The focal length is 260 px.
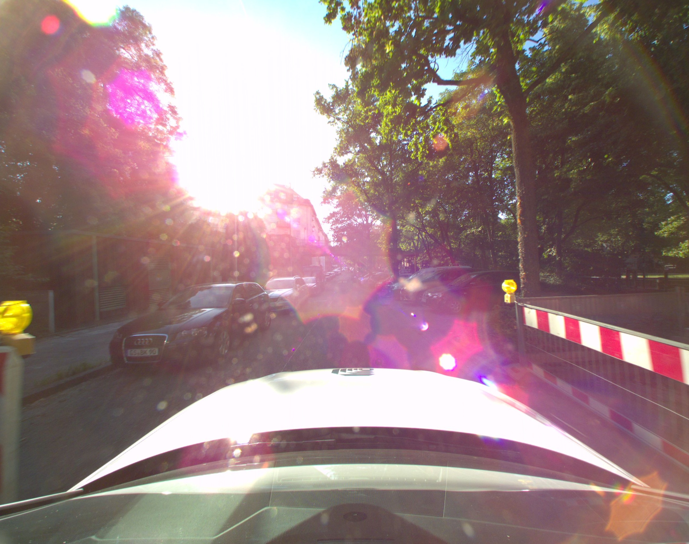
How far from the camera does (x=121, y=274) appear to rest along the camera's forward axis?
361 inches

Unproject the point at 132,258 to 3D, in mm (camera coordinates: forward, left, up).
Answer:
(9627, 8103, 427)

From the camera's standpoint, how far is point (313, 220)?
66888 mm

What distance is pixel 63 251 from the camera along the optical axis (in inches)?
298

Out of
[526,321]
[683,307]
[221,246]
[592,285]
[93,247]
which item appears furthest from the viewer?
[221,246]

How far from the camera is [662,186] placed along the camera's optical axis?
19.4 m

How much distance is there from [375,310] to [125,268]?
371 inches

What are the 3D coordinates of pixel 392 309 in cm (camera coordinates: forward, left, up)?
(1097, -182, -163)

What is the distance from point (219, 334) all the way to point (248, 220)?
58.1ft

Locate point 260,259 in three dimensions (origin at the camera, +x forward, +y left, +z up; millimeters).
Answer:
(20111, 6945, 844)

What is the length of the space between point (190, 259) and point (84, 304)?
5.61 metres

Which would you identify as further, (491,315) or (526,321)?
(491,315)

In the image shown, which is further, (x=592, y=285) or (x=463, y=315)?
(x=592, y=285)

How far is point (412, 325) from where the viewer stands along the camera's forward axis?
7498 millimetres

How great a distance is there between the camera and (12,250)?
611 centimetres

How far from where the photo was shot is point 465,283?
9.19 metres

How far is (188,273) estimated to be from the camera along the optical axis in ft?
42.7

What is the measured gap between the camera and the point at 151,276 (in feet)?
35.3

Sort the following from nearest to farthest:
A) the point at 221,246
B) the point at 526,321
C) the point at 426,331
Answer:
the point at 526,321 → the point at 426,331 → the point at 221,246

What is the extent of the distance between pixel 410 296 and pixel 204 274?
36.9 ft

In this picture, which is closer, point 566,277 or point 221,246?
point 566,277

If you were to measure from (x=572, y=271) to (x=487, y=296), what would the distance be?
9.28m

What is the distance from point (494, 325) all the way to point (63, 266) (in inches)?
452
